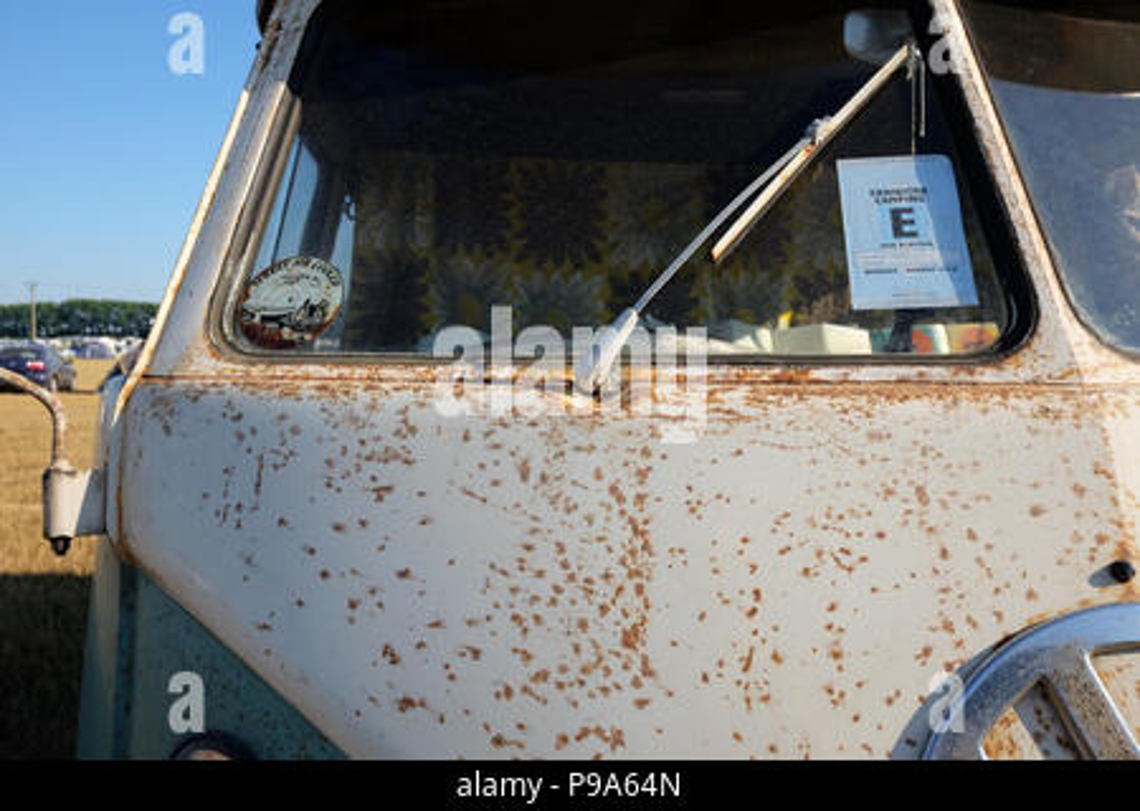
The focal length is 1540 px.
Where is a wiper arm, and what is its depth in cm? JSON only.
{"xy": [741, 226], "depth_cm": 130.0}
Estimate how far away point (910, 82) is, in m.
1.381
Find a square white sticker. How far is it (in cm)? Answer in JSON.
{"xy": [905, 234], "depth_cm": 132.8}
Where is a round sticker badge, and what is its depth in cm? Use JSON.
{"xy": [290, 302], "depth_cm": 134.4}
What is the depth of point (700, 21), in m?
1.448
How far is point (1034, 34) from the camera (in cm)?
140.8
